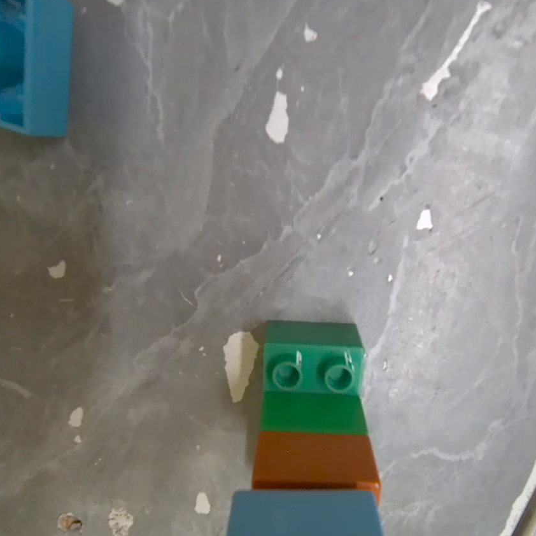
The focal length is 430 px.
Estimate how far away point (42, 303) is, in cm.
14.6
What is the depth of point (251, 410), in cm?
16.1
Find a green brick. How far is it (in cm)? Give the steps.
Position in the image: (314, 352)
Endpoints: (264, 356), (363, 359)
Size in pixels = sqrt((363 - 264)^2 + (359 - 356)^2) = 99 px
Actual size: about 3.1 cm
Depth = focal length * actual size / size in pixels = 430 * 3.1 / 99 = 13.5 cm
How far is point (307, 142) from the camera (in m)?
0.128
